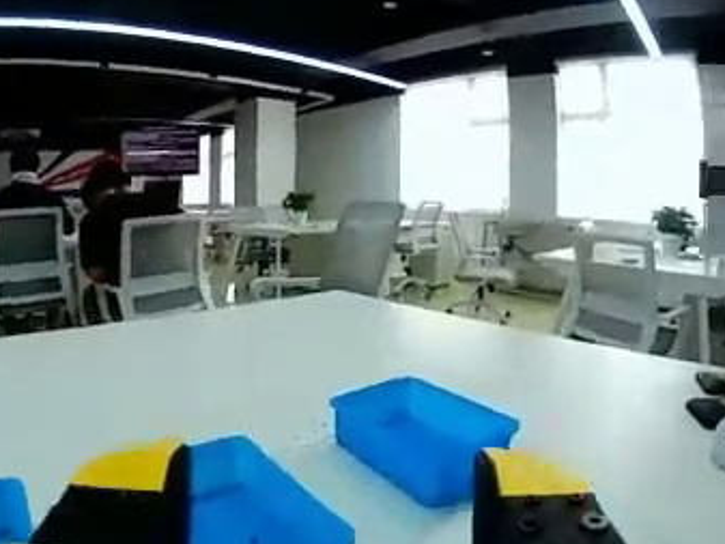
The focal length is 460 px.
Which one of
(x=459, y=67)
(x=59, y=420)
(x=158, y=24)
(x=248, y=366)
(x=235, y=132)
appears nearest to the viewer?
(x=59, y=420)

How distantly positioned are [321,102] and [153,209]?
4.009 metres

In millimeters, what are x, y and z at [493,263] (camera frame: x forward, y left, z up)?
(4488, -1338, 77)

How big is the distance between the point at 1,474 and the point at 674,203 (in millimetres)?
4913

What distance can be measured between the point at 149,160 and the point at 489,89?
371.7cm

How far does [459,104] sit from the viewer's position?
4.944m

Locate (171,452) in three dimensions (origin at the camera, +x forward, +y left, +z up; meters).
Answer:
(0.099, 0.046, -0.045)

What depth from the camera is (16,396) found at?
1.576 feet

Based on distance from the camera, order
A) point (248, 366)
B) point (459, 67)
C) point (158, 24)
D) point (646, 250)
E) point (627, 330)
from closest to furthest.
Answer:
point (248, 366) < point (646, 250) < point (627, 330) < point (158, 24) < point (459, 67)

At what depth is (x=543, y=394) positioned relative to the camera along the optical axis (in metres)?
0.612

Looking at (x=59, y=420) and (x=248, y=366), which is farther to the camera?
(x=248, y=366)

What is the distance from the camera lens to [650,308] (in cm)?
172.1

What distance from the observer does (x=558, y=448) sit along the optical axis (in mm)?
463

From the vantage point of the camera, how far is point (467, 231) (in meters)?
4.940

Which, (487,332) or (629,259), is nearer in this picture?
(487,332)

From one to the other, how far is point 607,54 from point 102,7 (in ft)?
15.436

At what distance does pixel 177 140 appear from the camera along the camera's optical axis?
3.007 metres

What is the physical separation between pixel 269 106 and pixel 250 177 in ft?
2.977

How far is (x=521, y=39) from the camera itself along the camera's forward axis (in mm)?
3854

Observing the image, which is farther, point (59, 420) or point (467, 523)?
point (59, 420)

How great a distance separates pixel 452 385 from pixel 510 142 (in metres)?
4.594

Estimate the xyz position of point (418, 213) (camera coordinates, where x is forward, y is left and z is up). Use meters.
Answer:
(4.706, -0.591, 0.601)

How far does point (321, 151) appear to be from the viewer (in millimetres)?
5631
